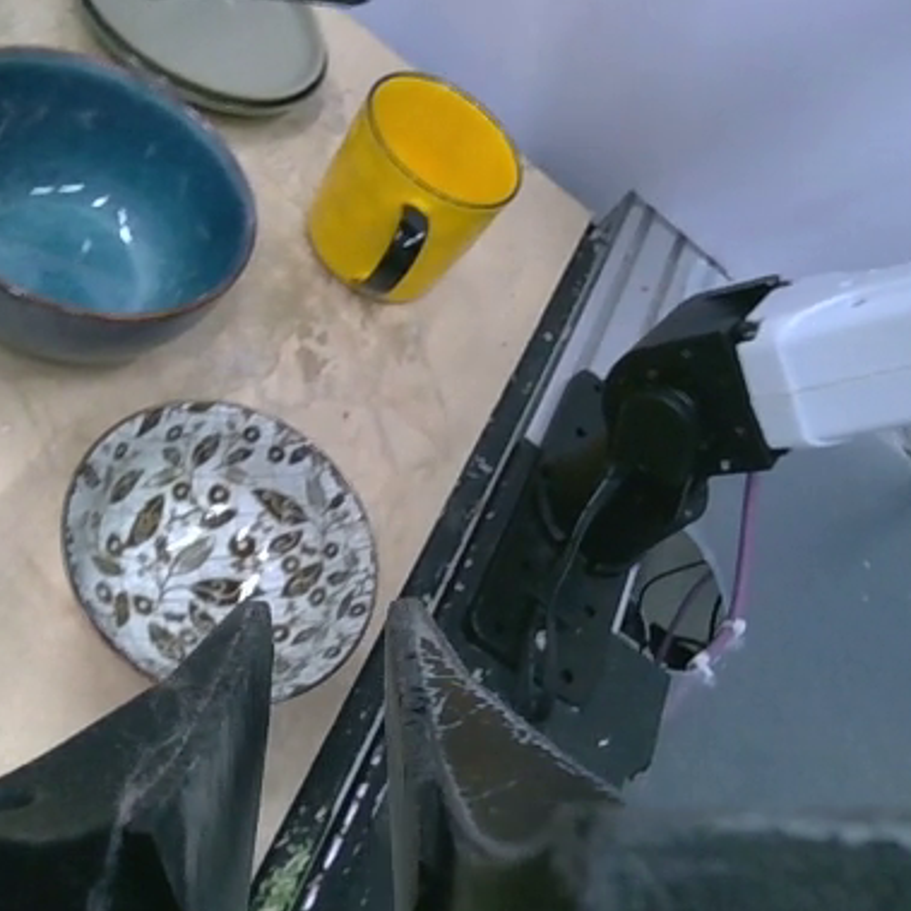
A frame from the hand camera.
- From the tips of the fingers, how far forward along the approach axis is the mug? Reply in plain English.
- The mug is 366 millimeters ahead.
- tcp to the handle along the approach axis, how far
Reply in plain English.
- 287 millimeters ahead.
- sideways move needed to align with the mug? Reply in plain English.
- Around 22 millimeters right.
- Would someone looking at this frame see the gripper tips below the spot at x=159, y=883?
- No.
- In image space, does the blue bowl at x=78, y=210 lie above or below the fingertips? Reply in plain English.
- The blue bowl at x=78, y=210 appears above the fingertips in the image.
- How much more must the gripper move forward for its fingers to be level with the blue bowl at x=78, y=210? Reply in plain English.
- Close to 300 millimeters.
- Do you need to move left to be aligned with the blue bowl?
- yes
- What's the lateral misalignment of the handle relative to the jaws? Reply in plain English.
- Should be 23 millimeters right.
